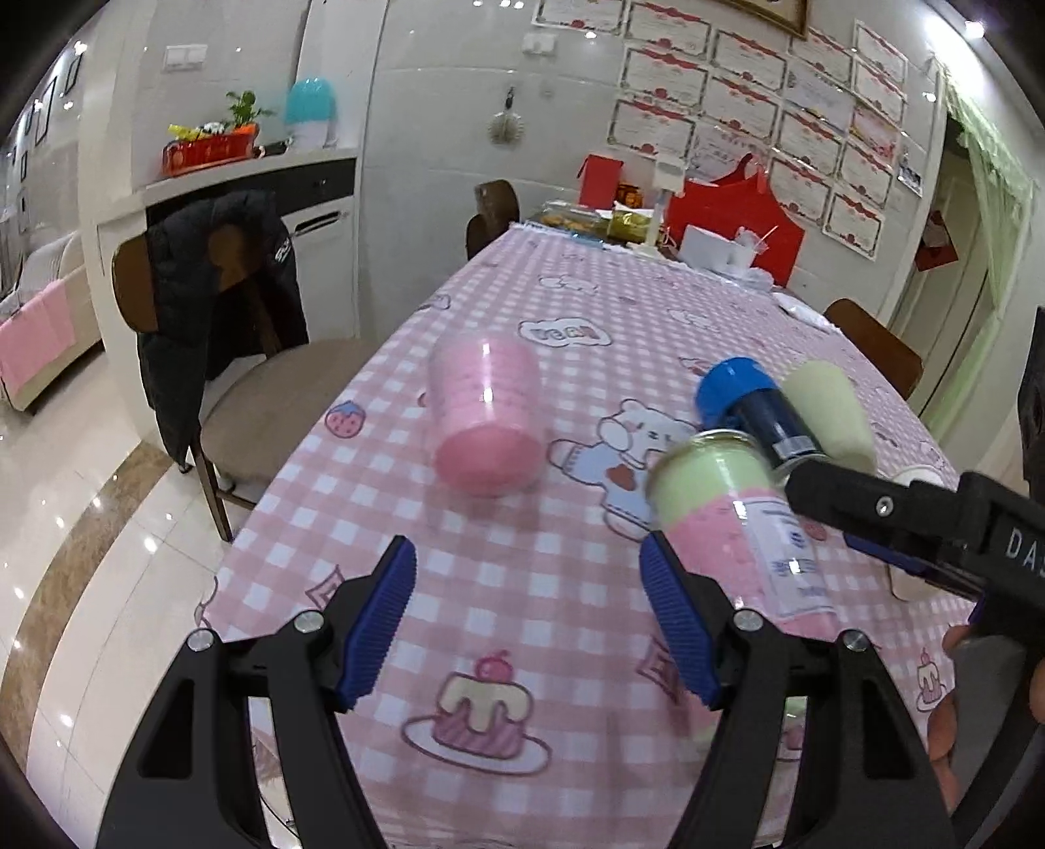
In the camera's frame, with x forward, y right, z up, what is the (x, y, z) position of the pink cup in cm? (17.6, -1.7, 0.8)
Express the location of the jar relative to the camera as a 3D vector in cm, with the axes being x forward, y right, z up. (13.7, 8.2, -3.3)
